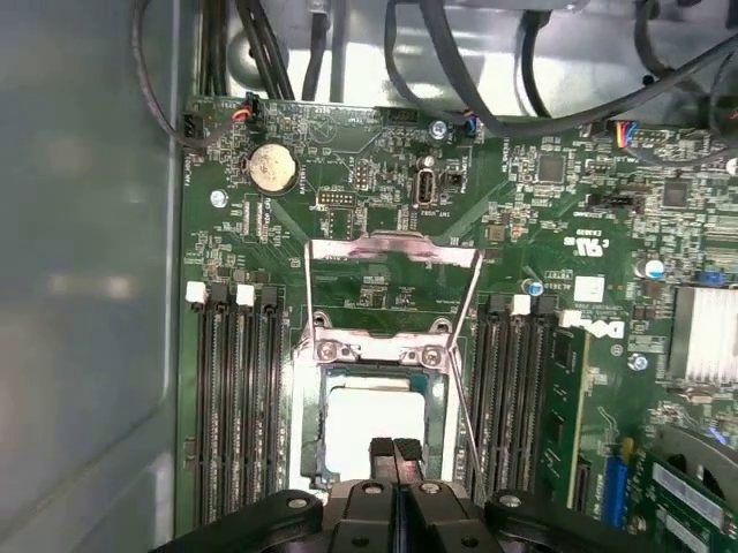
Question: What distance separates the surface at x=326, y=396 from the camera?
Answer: 20.6 centimeters.

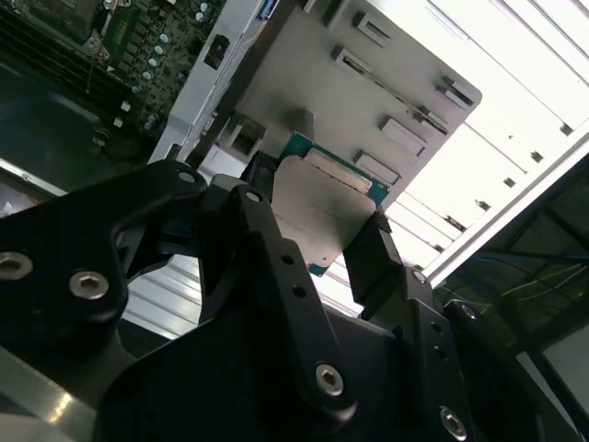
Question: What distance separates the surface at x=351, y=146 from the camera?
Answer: 41.6 centimeters.

